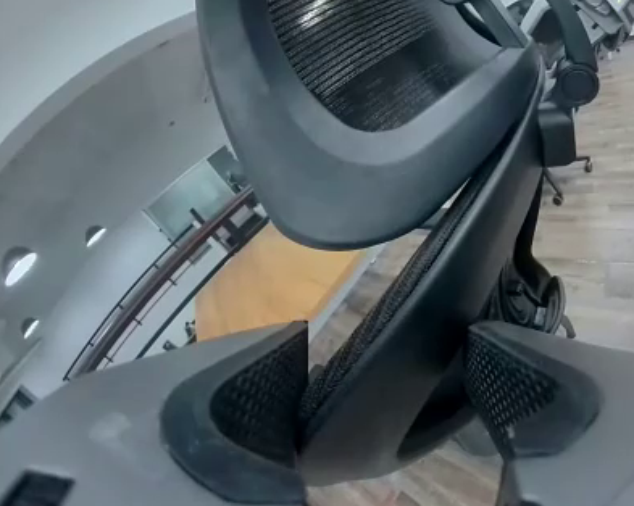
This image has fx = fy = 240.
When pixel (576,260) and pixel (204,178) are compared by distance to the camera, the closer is pixel (576,260).
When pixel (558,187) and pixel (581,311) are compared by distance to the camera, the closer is pixel (581,311).
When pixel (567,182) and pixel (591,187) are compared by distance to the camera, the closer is pixel (591,187).
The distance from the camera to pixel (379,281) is 1.67 metres.
